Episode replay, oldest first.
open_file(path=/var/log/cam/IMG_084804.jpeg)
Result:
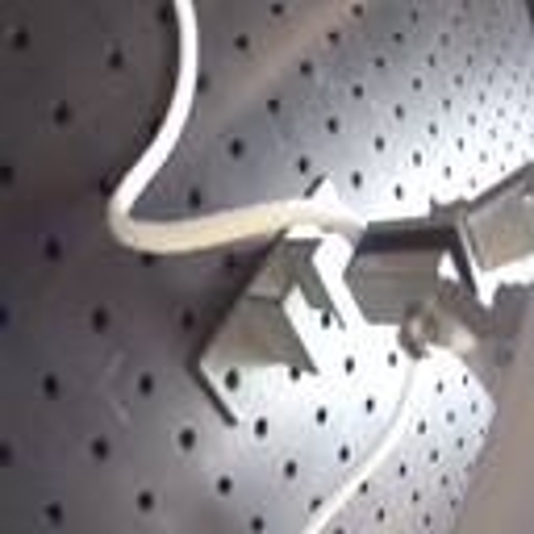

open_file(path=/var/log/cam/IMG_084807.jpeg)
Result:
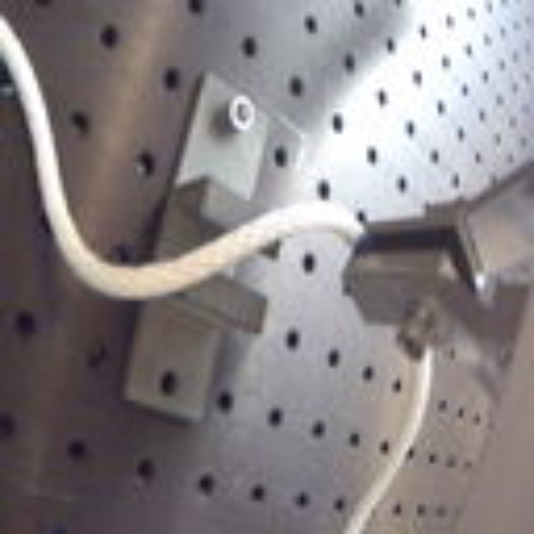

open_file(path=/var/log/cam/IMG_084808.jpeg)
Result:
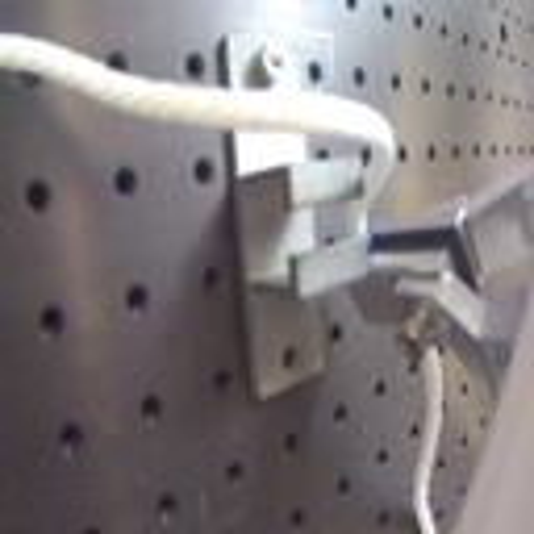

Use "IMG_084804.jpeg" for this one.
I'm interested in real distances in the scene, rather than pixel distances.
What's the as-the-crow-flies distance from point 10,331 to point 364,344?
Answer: Straight line: 16.6 cm.
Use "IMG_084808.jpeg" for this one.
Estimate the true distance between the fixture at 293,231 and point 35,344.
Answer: About 8.5 cm, straight-line.
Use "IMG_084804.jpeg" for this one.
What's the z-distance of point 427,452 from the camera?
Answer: It's about 26.5 cm away.
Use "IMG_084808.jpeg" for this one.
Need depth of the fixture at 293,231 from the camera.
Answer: 14.7 cm from the camera.
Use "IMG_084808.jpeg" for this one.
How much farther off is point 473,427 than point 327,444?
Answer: I'd say 7.6 cm.
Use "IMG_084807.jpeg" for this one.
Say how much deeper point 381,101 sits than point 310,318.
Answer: Something like 3.3 cm.
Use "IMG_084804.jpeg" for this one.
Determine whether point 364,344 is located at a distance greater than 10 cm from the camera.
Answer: Yep.
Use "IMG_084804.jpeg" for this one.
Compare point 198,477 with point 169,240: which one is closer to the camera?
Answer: I'd say point 169,240.
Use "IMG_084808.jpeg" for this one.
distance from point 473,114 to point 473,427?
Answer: Roughly 14.1 cm in a straight line.
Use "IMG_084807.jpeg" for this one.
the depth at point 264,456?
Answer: About 17.1 cm from the camera.
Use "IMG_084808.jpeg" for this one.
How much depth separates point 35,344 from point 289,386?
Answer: I'd say 5.1 cm.
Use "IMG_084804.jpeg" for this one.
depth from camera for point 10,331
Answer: I'd say 12.5 cm.
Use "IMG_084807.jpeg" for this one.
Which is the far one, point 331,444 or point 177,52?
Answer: Point 331,444, by depth.
